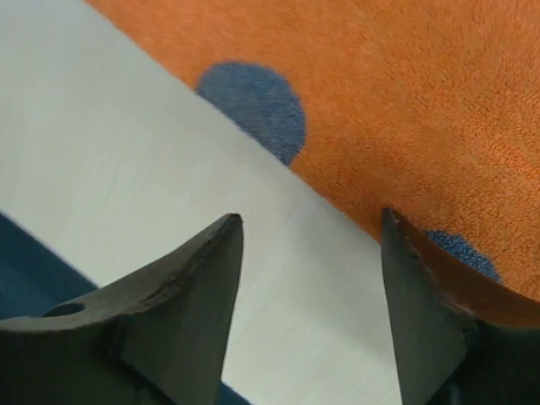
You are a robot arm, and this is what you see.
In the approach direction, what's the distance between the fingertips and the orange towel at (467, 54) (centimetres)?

Looks like 3 centimetres.

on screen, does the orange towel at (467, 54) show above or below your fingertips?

In the picture, the orange towel at (467, 54) is above the fingertips.

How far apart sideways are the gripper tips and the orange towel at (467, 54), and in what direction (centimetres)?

Estimate: 5 centimetres right.

